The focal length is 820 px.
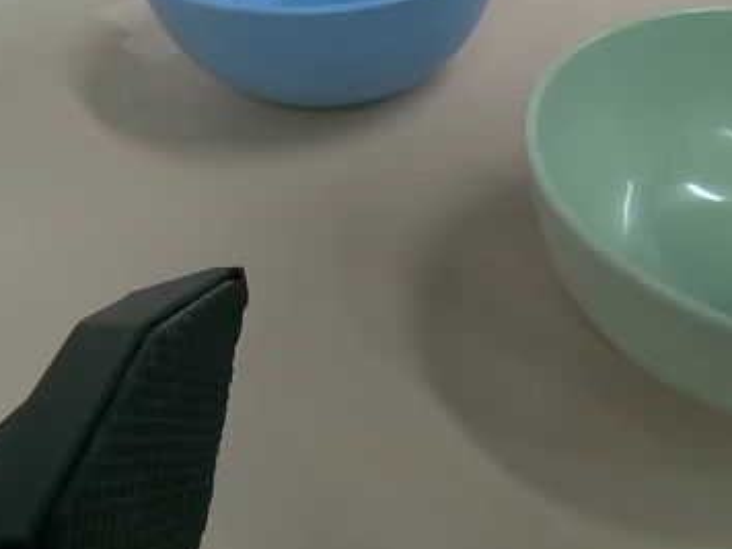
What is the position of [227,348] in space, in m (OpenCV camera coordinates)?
(-0.016, 0.008, 0.097)

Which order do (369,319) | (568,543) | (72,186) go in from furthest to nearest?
(72,186), (369,319), (568,543)

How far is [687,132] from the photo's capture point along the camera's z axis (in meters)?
0.241

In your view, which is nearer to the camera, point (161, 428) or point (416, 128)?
point (161, 428)

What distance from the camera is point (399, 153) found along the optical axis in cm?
26.4

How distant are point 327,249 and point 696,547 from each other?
0.125m

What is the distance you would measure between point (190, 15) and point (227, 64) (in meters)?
0.020

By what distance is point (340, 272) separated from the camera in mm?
228

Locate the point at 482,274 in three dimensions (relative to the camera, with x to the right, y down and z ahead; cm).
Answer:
(3.2, 0.0, 22.2)

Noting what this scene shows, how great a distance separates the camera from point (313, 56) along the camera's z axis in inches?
9.88

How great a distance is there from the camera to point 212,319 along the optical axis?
9.2 centimetres

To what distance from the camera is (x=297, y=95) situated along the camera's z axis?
0.885 feet

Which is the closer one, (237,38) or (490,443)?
(490,443)

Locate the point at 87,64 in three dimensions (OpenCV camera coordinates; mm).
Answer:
(-108, -82, 322)

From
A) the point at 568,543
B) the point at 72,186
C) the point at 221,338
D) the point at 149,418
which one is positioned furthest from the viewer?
the point at 72,186

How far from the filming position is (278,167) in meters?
0.264

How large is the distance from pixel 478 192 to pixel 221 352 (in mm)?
164

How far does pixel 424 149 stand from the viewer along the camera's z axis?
264mm

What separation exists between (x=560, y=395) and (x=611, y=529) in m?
0.035

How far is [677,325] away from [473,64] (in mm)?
178

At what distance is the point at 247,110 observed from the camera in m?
0.291

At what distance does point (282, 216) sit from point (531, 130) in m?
0.092

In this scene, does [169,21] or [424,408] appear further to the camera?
[169,21]
